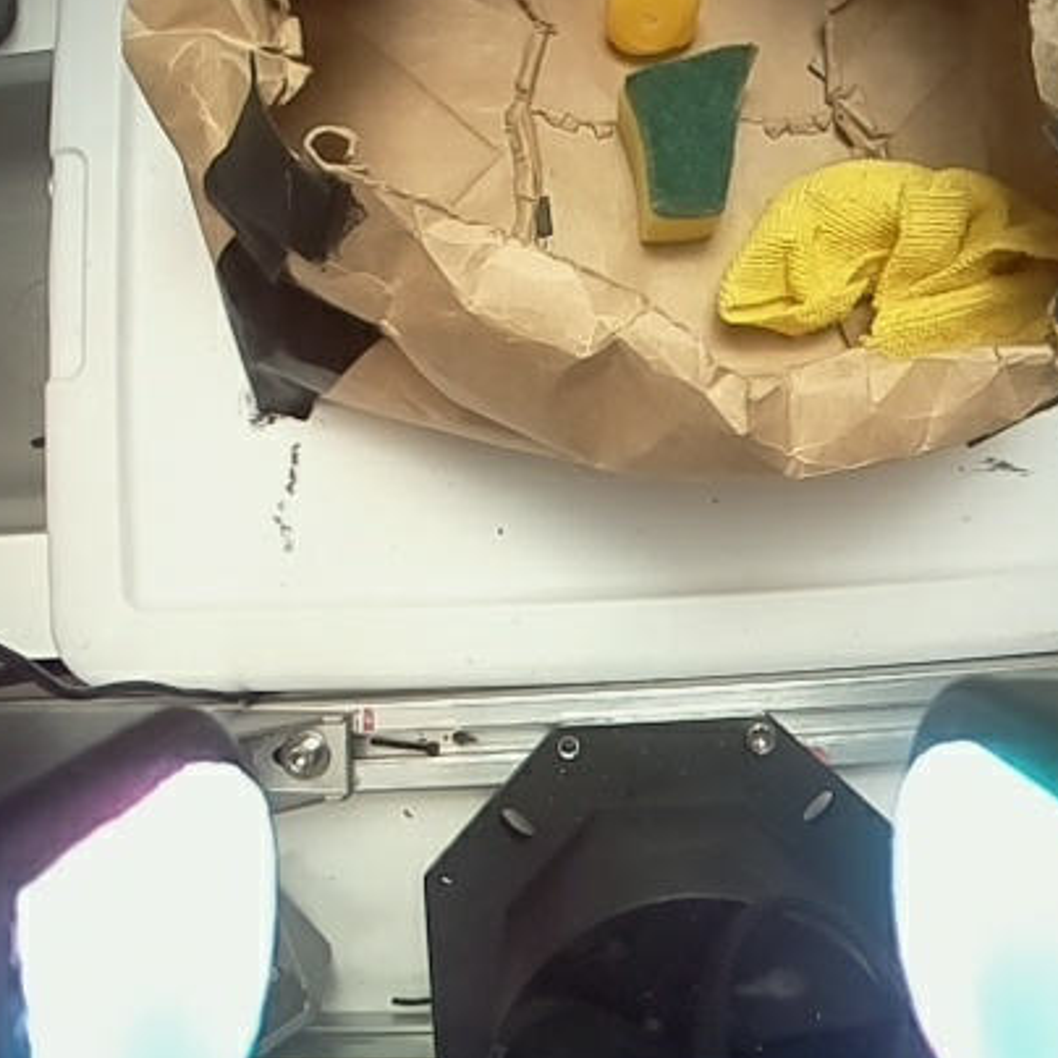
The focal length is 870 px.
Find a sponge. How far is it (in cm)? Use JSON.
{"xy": [679, 106], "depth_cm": 28.5}
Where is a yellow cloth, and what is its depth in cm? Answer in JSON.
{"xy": [807, 257], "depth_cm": 27.0}
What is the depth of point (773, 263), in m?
0.275
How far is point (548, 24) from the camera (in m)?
0.306
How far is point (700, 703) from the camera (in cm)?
29.8
